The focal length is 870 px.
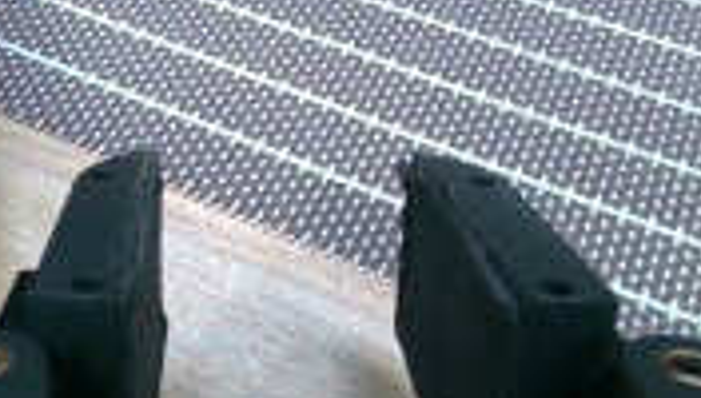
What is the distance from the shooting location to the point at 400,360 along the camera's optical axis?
12.1 cm

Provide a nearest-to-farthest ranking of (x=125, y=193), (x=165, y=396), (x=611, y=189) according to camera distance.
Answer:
(x=125, y=193), (x=165, y=396), (x=611, y=189)

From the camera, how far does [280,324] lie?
0.121 metres

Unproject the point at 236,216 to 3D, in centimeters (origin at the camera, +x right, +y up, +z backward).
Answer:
(-1.7, -0.3, -13.0)

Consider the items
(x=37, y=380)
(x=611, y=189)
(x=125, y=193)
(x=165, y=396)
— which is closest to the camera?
(x=37, y=380)

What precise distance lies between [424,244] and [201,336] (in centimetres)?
4.1

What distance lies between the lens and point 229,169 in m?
0.134

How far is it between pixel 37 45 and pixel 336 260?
6.5 cm

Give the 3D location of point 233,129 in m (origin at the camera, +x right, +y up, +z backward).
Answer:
(-0.019, 0.011, -0.139)

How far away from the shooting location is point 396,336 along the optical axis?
0.378ft

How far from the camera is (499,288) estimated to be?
76mm

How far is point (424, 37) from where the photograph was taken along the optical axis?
0.504 ft

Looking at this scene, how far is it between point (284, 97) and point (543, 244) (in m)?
0.071

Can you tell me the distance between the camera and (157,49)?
5.77 inches

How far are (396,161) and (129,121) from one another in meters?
0.043

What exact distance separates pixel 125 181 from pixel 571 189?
0.075 m

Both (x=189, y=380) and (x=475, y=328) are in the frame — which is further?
(x=189, y=380)

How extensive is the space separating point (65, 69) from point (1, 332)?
8.4 centimetres

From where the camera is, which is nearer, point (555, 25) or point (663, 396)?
point (663, 396)

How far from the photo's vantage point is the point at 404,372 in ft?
0.392

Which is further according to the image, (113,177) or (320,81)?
(320,81)

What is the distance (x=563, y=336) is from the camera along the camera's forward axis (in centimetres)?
7.3

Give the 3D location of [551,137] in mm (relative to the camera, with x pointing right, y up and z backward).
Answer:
(31, 10, -144)
